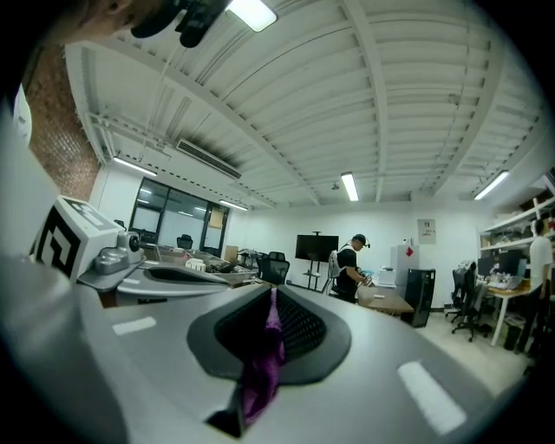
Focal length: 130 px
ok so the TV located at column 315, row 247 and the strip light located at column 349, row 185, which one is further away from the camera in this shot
the TV

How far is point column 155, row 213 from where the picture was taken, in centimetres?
329.8 centimetres

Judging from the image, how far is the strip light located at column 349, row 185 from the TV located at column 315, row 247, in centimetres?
198.9 centimetres

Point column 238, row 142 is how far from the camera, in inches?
82.9 inches

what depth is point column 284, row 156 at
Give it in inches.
92.7 inches

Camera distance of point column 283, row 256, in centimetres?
252.3 centimetres

